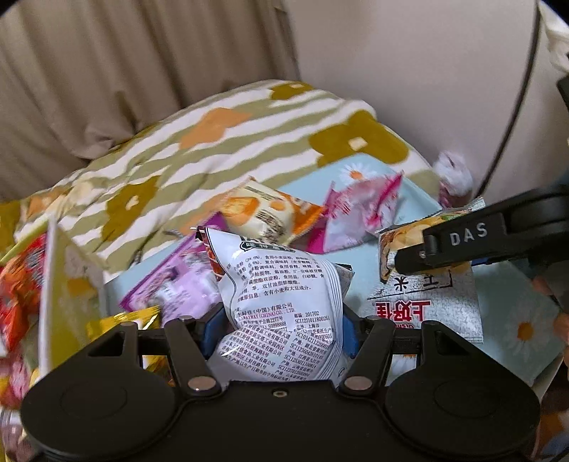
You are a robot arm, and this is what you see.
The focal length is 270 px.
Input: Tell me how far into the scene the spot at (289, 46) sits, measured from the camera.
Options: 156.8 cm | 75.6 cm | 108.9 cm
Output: 108.9 cm
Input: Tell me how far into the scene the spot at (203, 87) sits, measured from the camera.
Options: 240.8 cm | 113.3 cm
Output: 113.3 cm
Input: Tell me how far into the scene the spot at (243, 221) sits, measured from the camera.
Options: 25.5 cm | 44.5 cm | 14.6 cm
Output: 25.5 cm
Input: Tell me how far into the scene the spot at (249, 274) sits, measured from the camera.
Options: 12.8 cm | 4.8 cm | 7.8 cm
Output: 12.8 cm
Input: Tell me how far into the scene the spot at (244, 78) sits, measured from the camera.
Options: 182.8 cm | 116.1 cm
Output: 116.1 cm
